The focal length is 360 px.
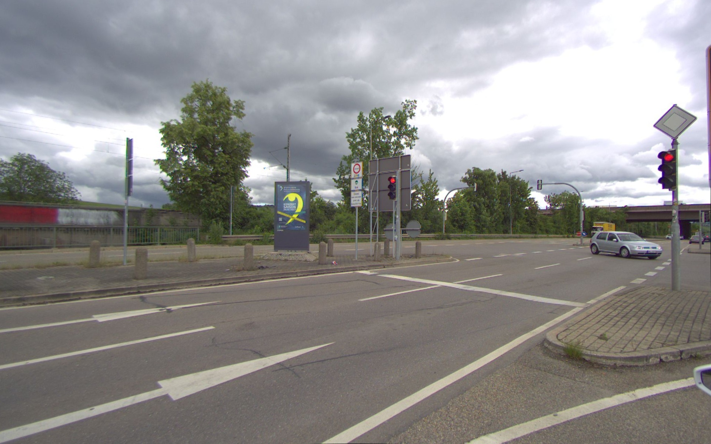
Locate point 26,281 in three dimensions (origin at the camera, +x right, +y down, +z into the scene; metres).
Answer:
(-6.78, 1.13, 7.46)

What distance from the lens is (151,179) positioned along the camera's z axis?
2486cm

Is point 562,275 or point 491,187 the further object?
point 491,187

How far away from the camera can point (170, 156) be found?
74.7ft

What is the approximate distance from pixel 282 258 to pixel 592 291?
30.3 ft

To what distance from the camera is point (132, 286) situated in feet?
24.9

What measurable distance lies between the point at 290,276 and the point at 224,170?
17.8 meters

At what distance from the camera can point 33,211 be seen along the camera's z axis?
22239 mm

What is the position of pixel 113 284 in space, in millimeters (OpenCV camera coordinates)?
(-5019, 1175, 7466)

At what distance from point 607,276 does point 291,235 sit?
10.9 metres

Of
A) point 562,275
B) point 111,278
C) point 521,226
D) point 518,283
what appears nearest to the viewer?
point 111,278

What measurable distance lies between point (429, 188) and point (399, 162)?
1191 inches

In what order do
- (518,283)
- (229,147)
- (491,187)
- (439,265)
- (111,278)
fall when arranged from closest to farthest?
(111,278)
(518,283)
(439,265)
(229,147)
(491,187)

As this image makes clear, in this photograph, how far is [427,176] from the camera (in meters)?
47.3

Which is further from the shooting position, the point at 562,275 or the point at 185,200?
the point at 185,200

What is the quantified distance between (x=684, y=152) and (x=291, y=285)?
982cm

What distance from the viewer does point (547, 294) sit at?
7857mm

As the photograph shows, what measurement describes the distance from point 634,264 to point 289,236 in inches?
570

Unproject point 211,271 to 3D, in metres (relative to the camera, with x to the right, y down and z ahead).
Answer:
(-3.80, 1.16, 9.42)

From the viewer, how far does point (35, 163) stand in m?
41.8

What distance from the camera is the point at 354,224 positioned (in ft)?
109

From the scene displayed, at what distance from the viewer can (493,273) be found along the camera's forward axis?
11.2 metres

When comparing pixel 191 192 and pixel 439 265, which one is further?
pixel 191 192
